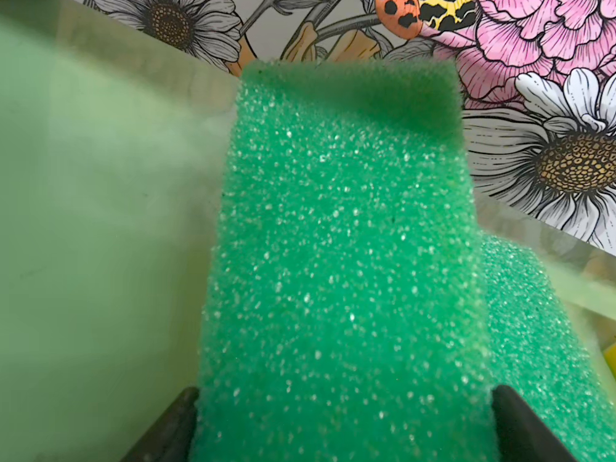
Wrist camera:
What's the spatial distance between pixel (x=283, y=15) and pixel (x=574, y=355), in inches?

Around 13.0 in.

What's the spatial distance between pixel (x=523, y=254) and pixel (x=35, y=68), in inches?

Around 8.8 in.

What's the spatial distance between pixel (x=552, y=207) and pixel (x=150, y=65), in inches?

Around 18.3 in.

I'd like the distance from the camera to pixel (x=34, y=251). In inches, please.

Pixel (x=34, y=251) sits about 4.9 in away.

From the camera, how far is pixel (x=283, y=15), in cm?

It's about 36.1 cm away.

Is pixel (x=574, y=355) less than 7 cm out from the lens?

No.

